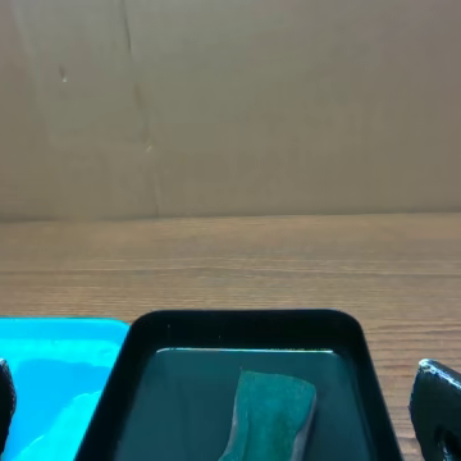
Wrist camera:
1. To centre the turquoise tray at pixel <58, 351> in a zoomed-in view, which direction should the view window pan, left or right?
Left
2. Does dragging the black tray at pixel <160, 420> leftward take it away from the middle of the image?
Yes
